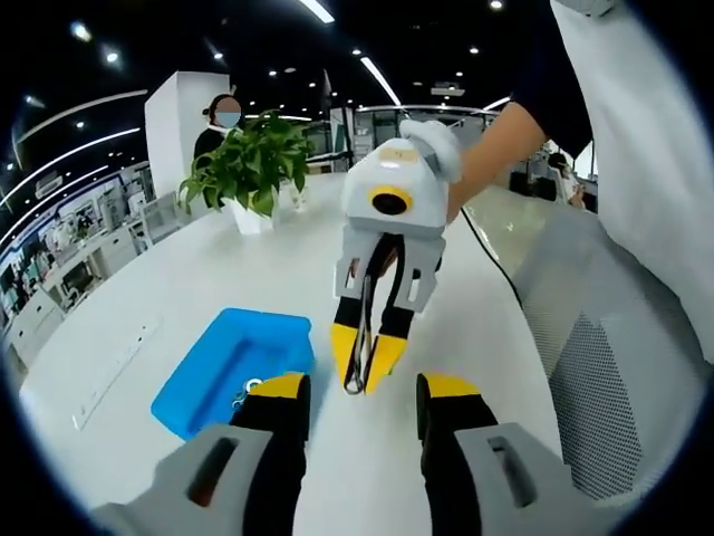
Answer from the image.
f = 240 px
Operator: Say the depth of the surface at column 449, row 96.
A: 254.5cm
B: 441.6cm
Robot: B
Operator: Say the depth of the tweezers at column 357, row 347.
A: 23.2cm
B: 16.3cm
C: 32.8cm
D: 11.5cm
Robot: B
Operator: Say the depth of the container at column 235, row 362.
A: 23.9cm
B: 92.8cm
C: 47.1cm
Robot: A
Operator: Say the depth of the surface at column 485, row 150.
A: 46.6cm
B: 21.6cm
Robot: B
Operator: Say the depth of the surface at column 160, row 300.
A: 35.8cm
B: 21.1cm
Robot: A
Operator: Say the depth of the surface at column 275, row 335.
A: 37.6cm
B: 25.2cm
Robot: B
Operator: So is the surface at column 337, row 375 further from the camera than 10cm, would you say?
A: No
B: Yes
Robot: B
